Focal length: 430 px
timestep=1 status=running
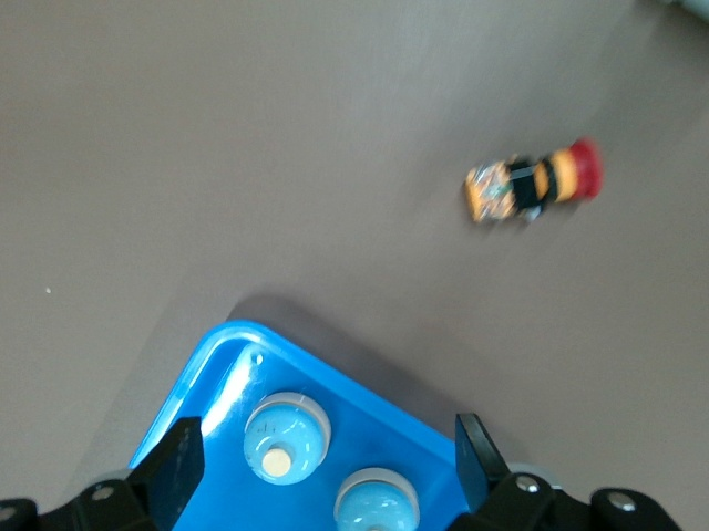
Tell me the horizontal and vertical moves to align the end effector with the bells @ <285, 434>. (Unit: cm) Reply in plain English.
The lateral and vertical move bringing the gripper in line with the bells @ <285, 434> is 3.6 centimeters left and 6.7 centimeters down.
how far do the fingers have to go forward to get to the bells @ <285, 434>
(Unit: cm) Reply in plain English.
Ignoring sideways offset, the bells @ <285, 434> are ahead of the fingertips along the gripper's pointing direction by 11.8 centimeters.
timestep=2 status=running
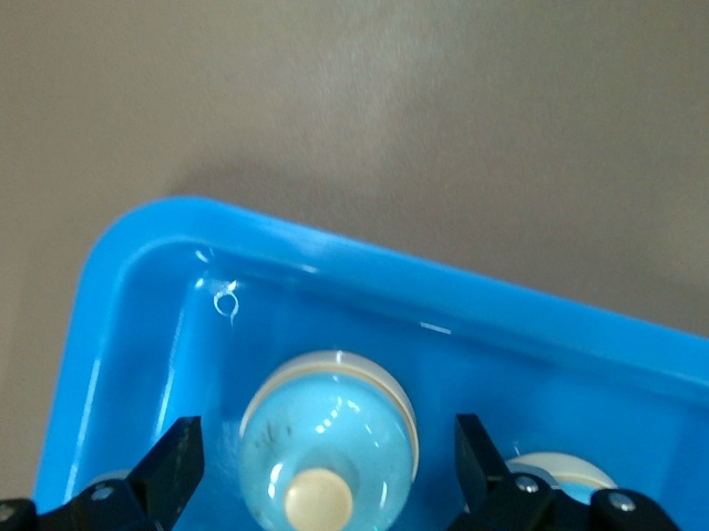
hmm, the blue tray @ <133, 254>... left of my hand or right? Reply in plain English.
With the gripper as reference, the blue tray @ <133, 254> sits to the left.
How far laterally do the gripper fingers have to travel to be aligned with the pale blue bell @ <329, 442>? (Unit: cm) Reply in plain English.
The left/right displacement of the pale blue bell @ <329, 442> relative to the tool tip is 0.3 centimeters right.
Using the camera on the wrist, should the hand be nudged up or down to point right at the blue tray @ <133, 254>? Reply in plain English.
Aiming the end effector at the blue tray @ <133, 254> requires, in the camera image, a move up.
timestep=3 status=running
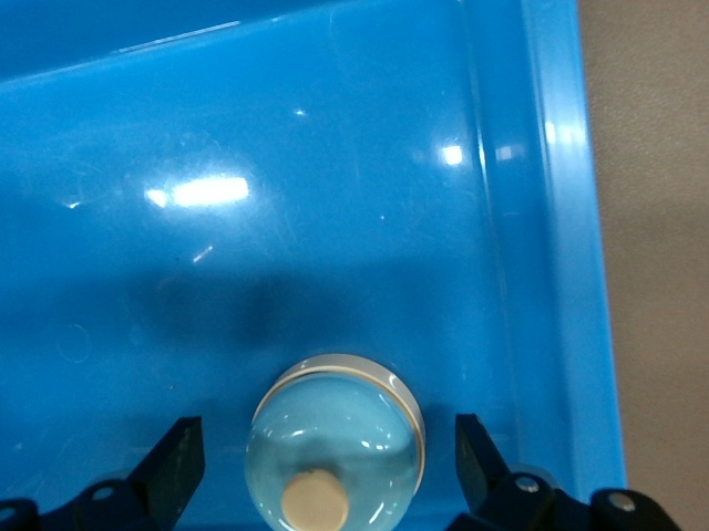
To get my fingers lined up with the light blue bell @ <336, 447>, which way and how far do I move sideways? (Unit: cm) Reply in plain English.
In the left-right direction, the light blue bell @ <336, 447> is displaced from the claw by 0.4 centimeters right.
